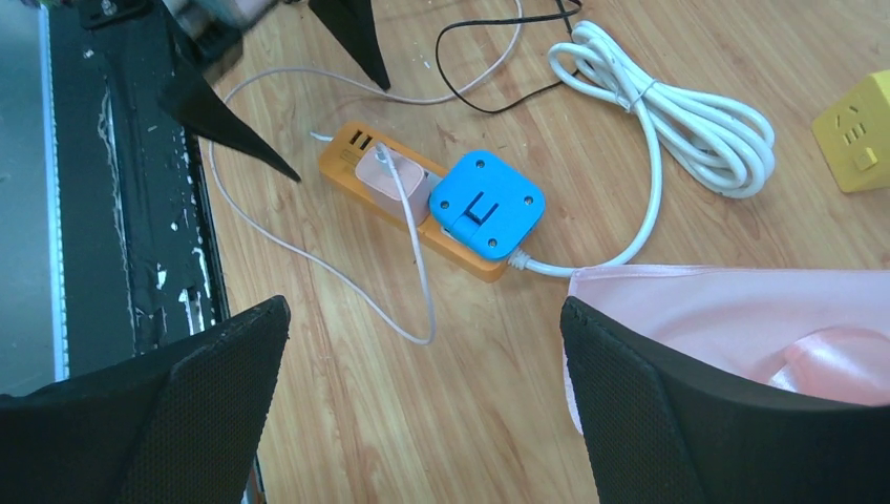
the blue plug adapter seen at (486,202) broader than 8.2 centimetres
No
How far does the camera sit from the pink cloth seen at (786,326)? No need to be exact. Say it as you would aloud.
Twenty-nine centimetres
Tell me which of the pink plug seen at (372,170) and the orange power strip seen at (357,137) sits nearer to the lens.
The pink plug
